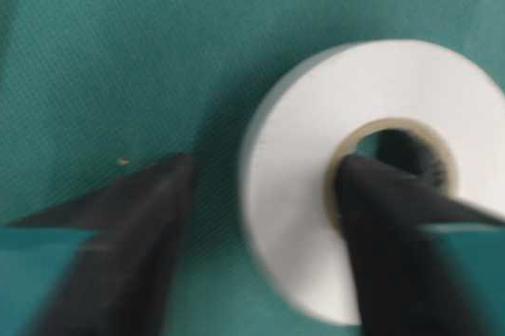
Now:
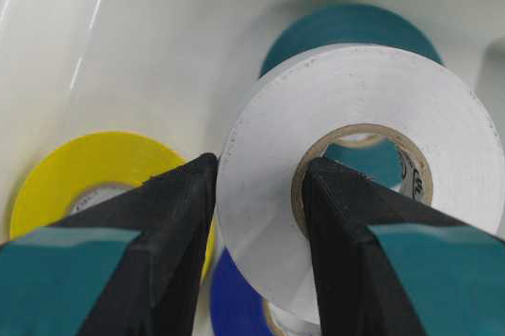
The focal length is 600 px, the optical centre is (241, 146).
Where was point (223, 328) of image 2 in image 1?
out of view
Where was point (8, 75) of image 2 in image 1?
out of view
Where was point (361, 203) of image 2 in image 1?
on the gripper
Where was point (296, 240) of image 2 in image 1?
moved
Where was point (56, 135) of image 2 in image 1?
out of view
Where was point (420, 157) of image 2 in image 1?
moved
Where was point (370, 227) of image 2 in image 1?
on the gripper
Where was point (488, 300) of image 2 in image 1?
on the gripper
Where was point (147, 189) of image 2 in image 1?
on the gripper
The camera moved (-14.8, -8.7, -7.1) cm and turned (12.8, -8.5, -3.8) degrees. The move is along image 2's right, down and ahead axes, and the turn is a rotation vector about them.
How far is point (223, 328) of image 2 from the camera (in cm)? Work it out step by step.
Same point in image 1: out of view, so can't triangulate
Estimated depth ≈ 21.4 cm
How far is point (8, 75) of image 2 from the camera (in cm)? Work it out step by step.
Same point in image 1: out of view, so can't triangulate
Estimated depth ≈ 20.3 cm
